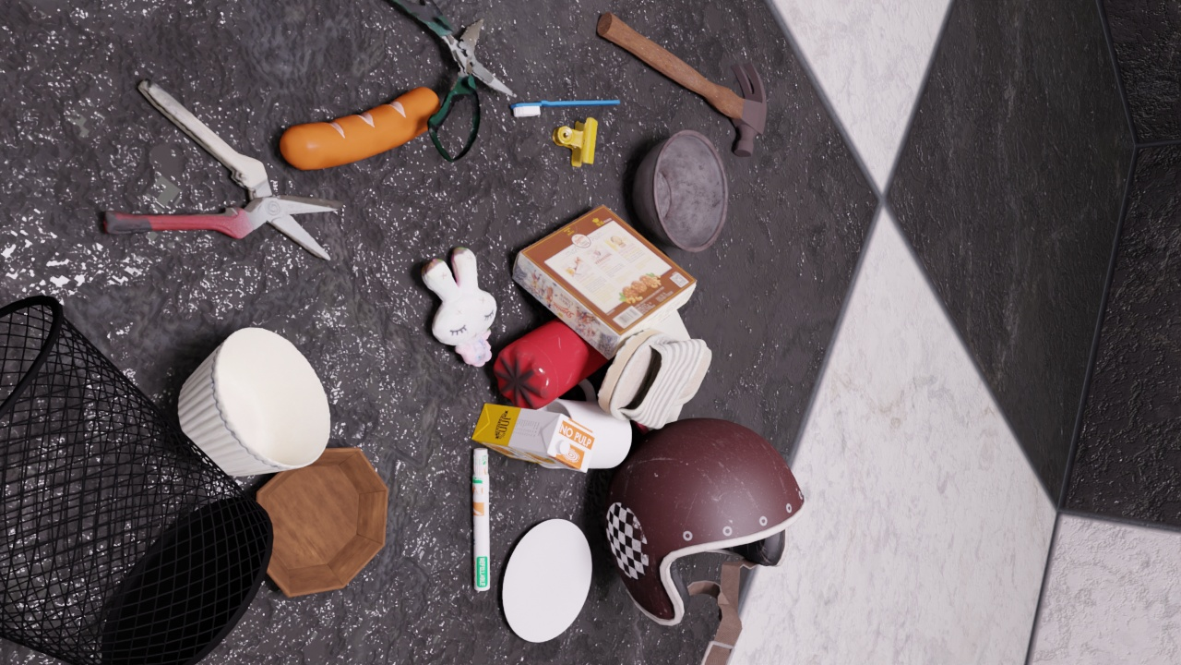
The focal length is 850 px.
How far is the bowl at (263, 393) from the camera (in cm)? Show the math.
Opposite edges: (177, 404), (329, 404)
Physical size parallel to the image plane ≈ 11.7 cm
Size in pixels = 329 - 177 = 152 px
Depth = focal length · physical size / size in pixels = 850 · 11.7 / 152 = 65.4 cm
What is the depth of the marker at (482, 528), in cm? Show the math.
Opposite edges: (481, 447), (480, 590)
Physical size parallel to the image plane ≈ 14.8 cm
Size in pixels = √((481 - 480)² + (590 - 447)²) = 143 px
Depth = focal length · physical size / size in pixels = 850 · 14.8 / 143 = 88.0 cm
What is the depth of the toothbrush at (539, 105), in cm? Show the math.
Opposite edges: (512, 110), (619, 100)
Physical size parallel to the image plane ≈ 12.1 cm
Size in pixels = √((619 - 512)² + (110 - 100)²) = 107 px
Depth = focal length · physical size / size in pixels = 850 · 12.1 / 107 = 96.1 cm
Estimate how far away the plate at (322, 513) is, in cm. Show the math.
Opposite edges: (327, 448), (327, 591)
Physical size parallel to the image plane ≈ 12.5 cm
Size in pixels = 591 - 448 = 143 px
Depth = focal length · physical size / size in pixels = 850 · 12.5 / 143 = 74.3 cm
